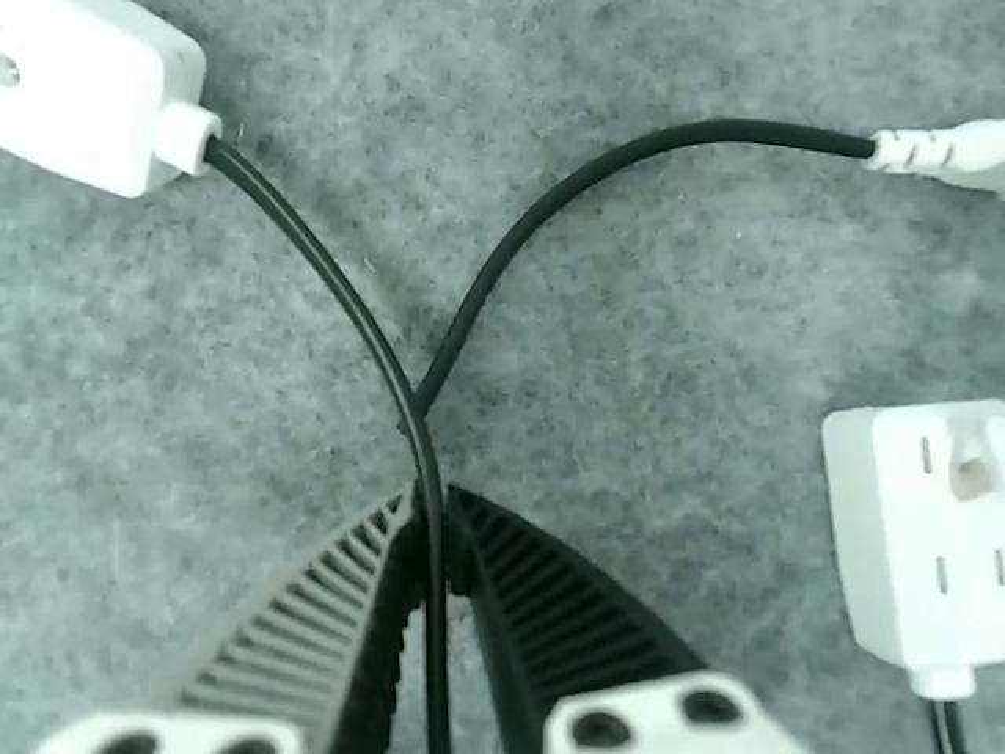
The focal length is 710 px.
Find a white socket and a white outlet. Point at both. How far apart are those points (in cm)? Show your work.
White socket: pixel (88, 88), depth ≈ 11.8 cm
White outlet: pixel (927, 534), depth ≈ 13.0 cm
Offset in the image plane ≈ 16.5 cm
Depth offset = 13.0 − 11.8 = 1.2 cm
Total distance = √(offset in the image plane² + depth offset²) = √(16.5² + 1.2²) = 16.5 cm
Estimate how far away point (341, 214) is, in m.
0.145
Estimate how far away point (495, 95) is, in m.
0.151
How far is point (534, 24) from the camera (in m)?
0.154
